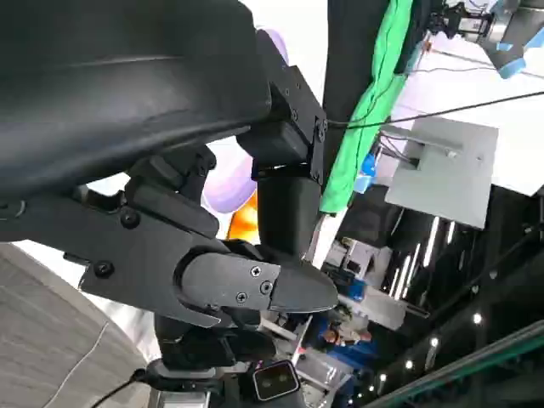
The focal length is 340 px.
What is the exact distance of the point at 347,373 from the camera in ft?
14.396

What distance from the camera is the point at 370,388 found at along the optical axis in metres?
4.289

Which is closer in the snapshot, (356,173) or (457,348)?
(356,173)

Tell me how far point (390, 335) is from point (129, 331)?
15.098ft

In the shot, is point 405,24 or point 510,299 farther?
point 510,299

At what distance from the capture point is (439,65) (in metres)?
1.349

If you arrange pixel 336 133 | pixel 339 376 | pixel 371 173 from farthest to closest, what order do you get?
pixel 339 376 → pixel 371 173 → pixel 336 133

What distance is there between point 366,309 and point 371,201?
9.672 ft

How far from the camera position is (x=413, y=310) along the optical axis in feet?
13.767

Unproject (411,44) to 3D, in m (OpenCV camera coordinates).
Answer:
(0.329, -0.392, 0.806)

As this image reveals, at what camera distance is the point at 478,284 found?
306.5 centimetres

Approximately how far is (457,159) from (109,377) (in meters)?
1.654

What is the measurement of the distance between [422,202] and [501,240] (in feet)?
8.370

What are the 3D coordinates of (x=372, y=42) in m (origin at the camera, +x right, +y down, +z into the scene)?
(0.159, -0.271, 0.549)

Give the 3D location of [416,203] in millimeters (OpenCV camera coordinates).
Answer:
(433, -5, 1038)

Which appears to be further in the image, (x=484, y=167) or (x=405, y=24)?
(x=484, y=167)

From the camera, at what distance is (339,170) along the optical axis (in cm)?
79.4

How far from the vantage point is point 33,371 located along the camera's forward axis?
1066mm

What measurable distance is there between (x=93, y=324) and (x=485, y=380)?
251.4 centimetres

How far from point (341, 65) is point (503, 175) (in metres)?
1.359

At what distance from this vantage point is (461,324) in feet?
9.828

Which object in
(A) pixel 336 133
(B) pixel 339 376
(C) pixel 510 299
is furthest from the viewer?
(B) pixel 339 376

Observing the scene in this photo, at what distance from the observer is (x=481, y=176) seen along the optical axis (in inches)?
40.64
